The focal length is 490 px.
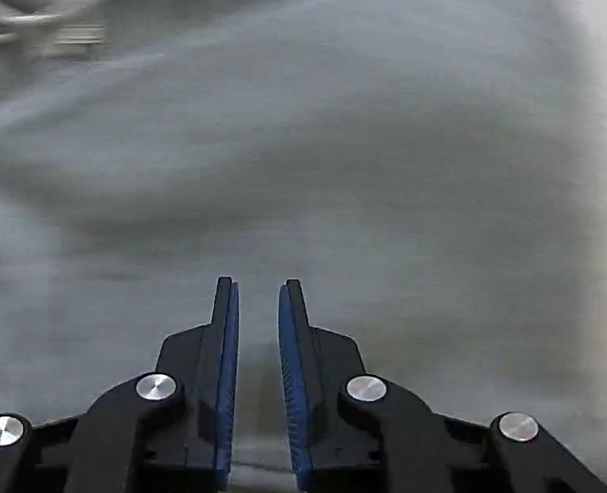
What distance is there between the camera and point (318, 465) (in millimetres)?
74

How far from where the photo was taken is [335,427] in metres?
0.083

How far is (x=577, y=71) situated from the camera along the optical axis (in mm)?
206

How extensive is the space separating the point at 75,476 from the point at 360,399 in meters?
0.049

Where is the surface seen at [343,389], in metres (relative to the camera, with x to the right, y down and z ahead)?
(0.008, 0.026, 0.088)

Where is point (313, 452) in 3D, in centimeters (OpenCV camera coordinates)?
(0.2, 3.5, 7.7)

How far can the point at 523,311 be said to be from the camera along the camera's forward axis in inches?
7.26

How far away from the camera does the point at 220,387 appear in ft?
0.303

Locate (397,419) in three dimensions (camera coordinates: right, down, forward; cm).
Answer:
(1.6, 3.0, 8.0)

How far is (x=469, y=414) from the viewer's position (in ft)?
0.581

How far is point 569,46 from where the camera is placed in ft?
0.687

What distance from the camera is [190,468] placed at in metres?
0.072

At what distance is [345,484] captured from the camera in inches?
2.99
